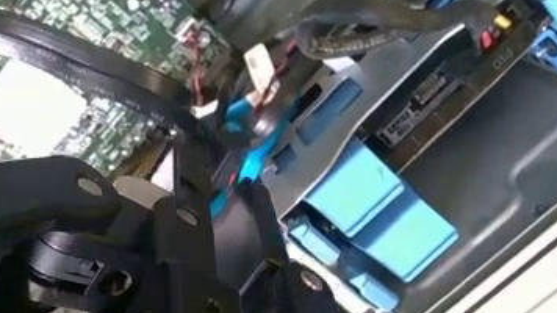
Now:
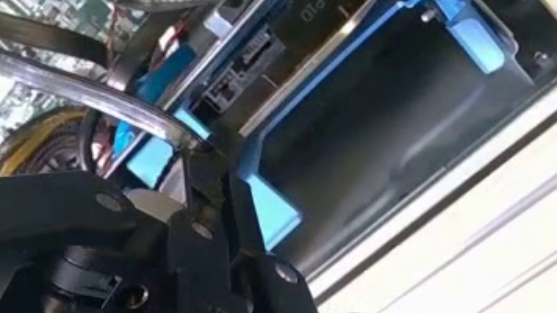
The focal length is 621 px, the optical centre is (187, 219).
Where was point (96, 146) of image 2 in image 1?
hidden
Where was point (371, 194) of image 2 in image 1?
[495, 207]
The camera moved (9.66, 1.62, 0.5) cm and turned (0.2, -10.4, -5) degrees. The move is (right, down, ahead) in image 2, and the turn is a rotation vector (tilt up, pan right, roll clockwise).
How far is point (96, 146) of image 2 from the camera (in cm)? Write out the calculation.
Match in image 1: hidden, so can't triangulate
Depth: about 25.5 cm
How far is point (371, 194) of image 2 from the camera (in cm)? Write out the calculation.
Match in image 1: (495, 207)
Lens distortion: small
With the camera's turn undone = (495, 207) rotated by (-0.2, 10.4, 5) degrees = (651, 243)
Disparity in x = 651 - 371 = 280 px
Pixels from centre = 651 - 187 = 464 px
Depth = (focal length * move right - pixels from centre * move ahead) / disparity = (621 * 9.66 - 464 * 0.5) / 280 = (5998.86 - 232) / 280 = 5766.86 / 280 = 20.6 cm
